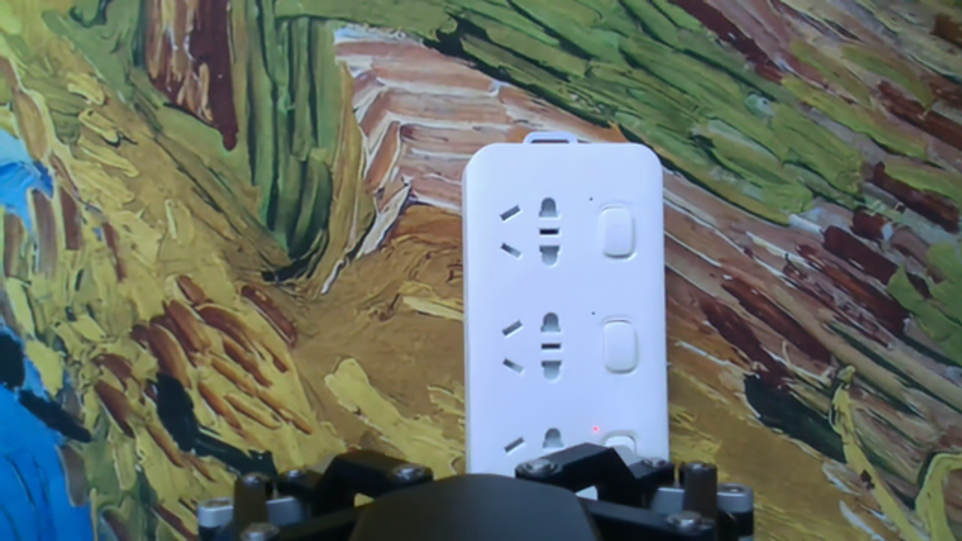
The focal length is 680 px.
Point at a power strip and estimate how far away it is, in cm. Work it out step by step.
Pixel: (564, 301)
Edges: (464, 304), (664, 300)
Apparent size = √((664 − 464)² + (304 − 300)²) = 200 px
Physical size ≈ 7.3 cm
Depth = focal length × physical size ÷ apparent size = 680 × 7.3 ÷ 200 = 24.8 cm
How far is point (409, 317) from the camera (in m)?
0.267
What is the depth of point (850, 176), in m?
0.285
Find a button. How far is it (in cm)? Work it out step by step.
Pixel: (617, 233)
Edges: (617, 205), (617, 257)
Apparent size = 257 − 205 = 52 px
Physical size ≈ 1.9 cm
Depth = focal length × physical size ÷ apparent size = 680 × 1.9 ÷ 52 = 24.8 cm
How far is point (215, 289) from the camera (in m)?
0.260
